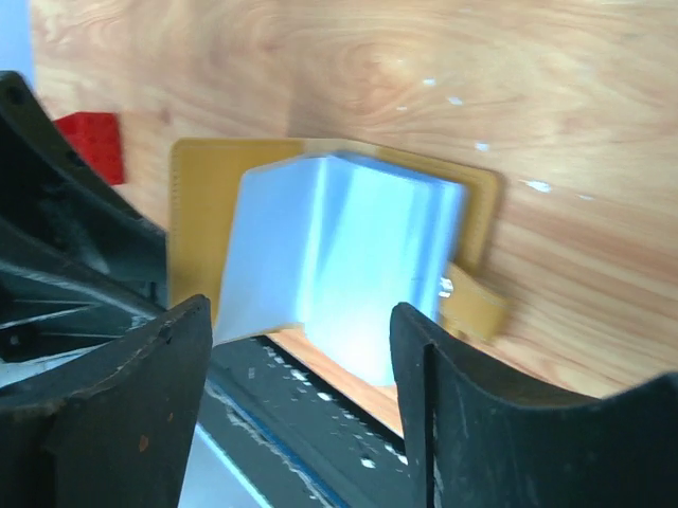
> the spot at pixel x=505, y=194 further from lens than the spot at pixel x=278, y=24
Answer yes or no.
No
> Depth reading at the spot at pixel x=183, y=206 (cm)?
18.2
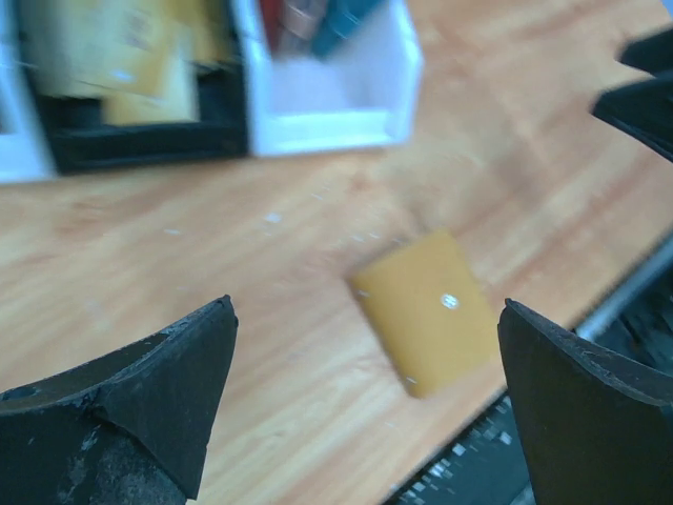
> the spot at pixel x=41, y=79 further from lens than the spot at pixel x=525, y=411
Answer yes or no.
Yes
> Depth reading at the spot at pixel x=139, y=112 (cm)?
32.0
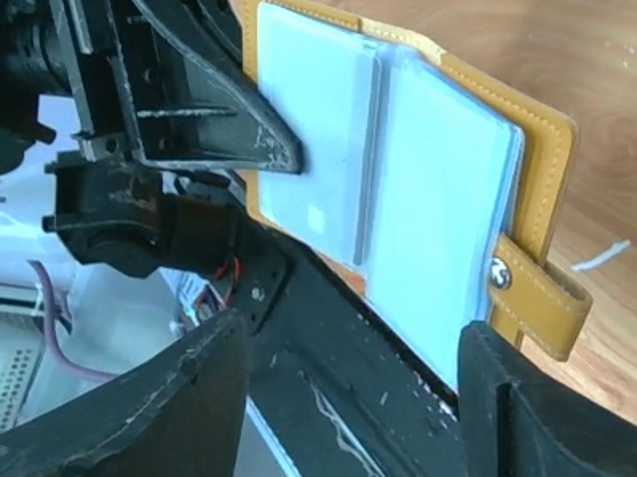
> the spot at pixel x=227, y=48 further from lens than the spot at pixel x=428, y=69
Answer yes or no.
Yes
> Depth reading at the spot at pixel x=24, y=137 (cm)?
39.1
